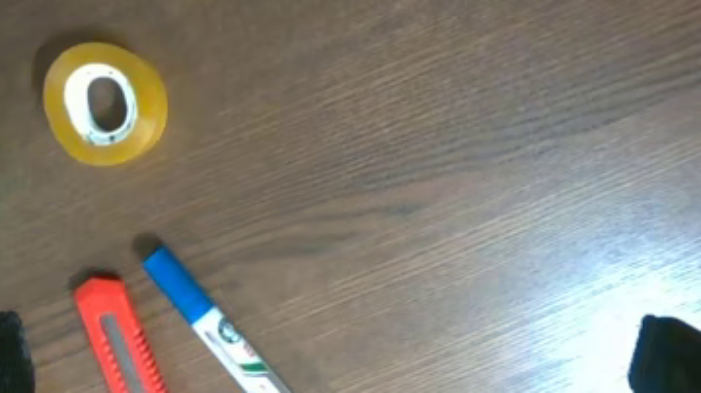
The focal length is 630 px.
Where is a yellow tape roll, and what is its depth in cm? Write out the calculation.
Pixel: (94, 61)
Edges: (45, 104), (166, 104)
Span in pixels = 166 - 45 = 121 px
Real span ≈ 5.5 cm
Depth = focal length × real span / span in pixels = 630 × 5.5 / 121 = 28.6 cm
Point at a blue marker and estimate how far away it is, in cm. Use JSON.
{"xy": [240, 360], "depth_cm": 30.1}
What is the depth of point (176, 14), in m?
0.309
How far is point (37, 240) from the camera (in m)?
0.311
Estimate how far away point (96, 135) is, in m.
0.296
